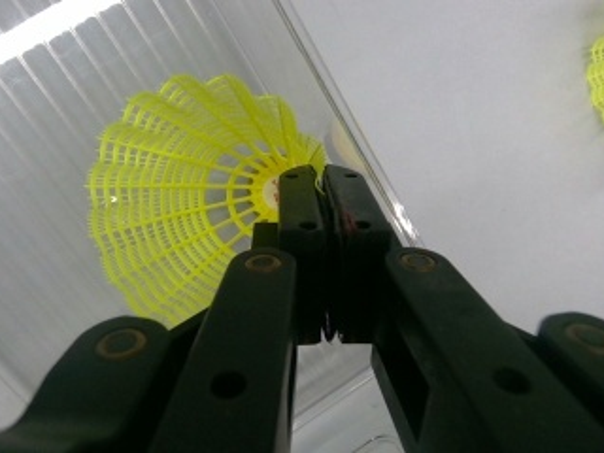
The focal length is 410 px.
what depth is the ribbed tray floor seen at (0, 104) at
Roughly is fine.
About 14 cm.
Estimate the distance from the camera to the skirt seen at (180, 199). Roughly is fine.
Its depth is about 16 cm.
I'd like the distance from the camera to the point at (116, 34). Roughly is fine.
The camera is 15 cm from the point at (116, 34).
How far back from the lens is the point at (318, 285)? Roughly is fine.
Roughly 9 cm.
